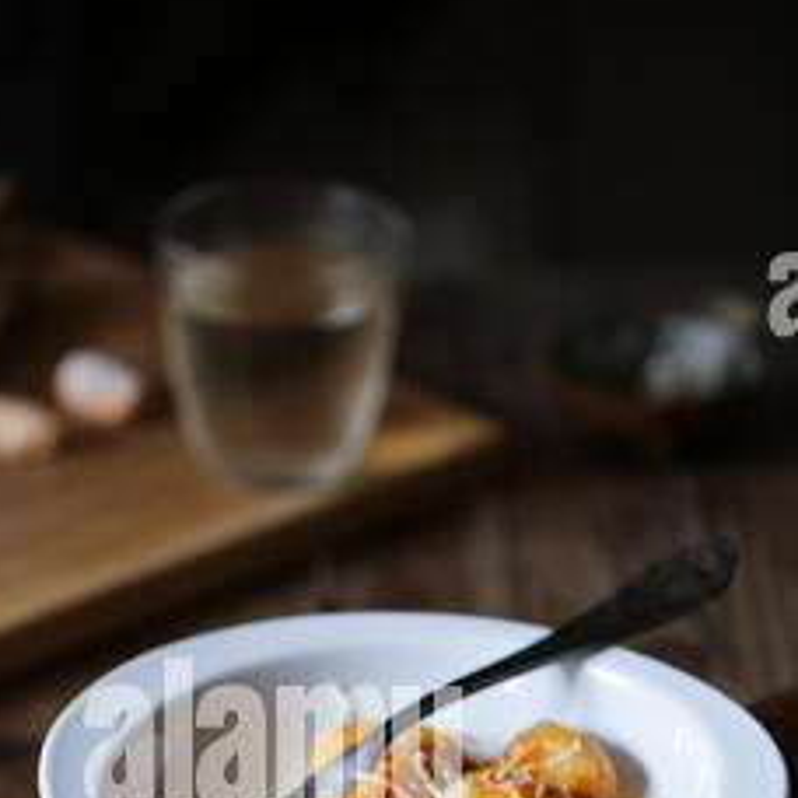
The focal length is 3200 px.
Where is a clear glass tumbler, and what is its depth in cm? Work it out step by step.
Location: (281, 323)
Edge pixels: (278, 484), (281, 183)
Size in the image = sqrt((281 - 278)^2 + (484 - 183)^2) = 301 px
True size ≈ 10.4 cm
Distance from the camera = focal length * true size / size in the image = 3200 * 10.4 / 301 = 110.6 cm
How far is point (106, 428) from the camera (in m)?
1.162
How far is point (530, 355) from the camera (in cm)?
125.7
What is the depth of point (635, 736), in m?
0.856
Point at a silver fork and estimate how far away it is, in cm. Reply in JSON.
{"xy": [572, 638], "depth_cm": 86.1}
